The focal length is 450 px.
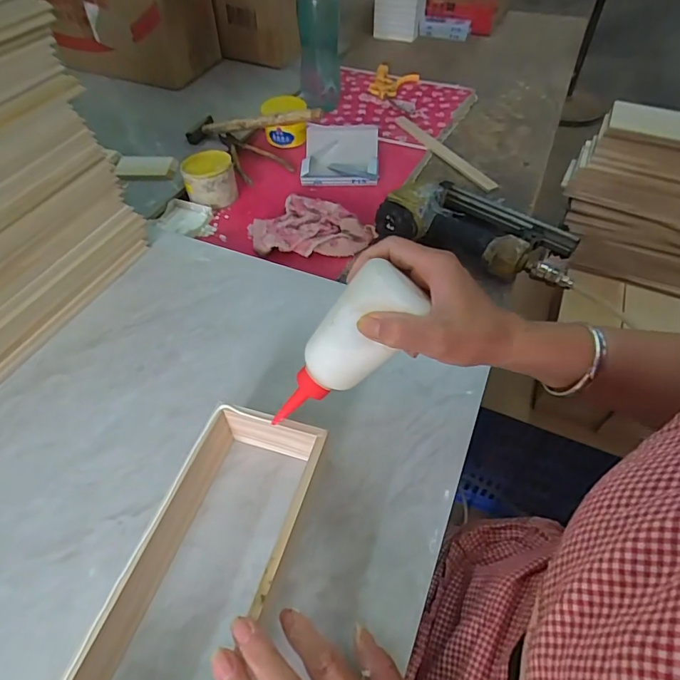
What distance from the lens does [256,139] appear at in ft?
2.771

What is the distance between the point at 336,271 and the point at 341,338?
0.315 meters

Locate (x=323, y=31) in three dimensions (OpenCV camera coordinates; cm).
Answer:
(-3.2, -59.4, 86.7)

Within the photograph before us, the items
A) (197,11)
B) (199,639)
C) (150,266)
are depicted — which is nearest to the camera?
(199,639)

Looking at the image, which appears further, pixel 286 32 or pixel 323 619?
pixel 286 32

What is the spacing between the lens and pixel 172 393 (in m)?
0.469

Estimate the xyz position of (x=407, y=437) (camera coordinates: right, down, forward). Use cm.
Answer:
(6.5, 9.4, 43.5)

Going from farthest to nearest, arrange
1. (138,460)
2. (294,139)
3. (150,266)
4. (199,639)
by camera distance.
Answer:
(294,139) > (150,266) > (138,460) > (199,639)

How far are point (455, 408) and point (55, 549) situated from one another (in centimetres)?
37.6

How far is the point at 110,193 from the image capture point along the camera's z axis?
1.773ft

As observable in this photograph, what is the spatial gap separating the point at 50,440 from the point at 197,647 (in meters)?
0.242

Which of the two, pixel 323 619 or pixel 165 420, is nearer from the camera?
pixel 323 619

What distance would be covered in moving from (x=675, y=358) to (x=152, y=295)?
1.750 ft

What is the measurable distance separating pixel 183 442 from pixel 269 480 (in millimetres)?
93

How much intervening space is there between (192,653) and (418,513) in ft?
0.653

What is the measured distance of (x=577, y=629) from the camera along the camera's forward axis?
18.0 cm

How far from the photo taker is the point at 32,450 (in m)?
0.428

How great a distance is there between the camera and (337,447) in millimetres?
425

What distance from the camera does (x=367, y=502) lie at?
389 mm

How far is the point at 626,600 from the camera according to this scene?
6.61 inches

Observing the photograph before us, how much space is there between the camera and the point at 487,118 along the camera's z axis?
2.902 feet

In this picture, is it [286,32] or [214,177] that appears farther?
[286,32]

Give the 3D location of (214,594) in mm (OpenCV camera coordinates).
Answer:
(-97, 196, 347)
